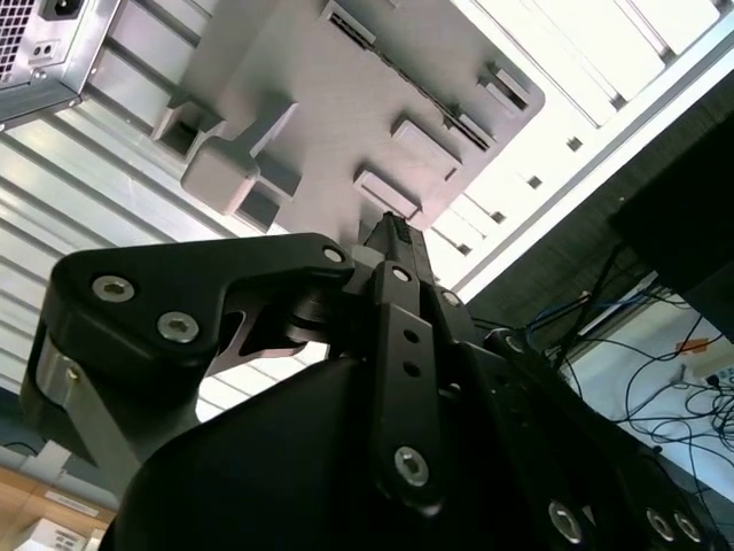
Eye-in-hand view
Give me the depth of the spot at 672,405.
Roughly 56.3 in.
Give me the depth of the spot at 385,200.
Roughly 14.1 in.
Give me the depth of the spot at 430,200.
Roughly 14.4 in.
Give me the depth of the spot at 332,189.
Roughly 14.3 in.
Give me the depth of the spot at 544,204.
Roughly 14.6 in.
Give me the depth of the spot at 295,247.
Roughly 4.5 in.
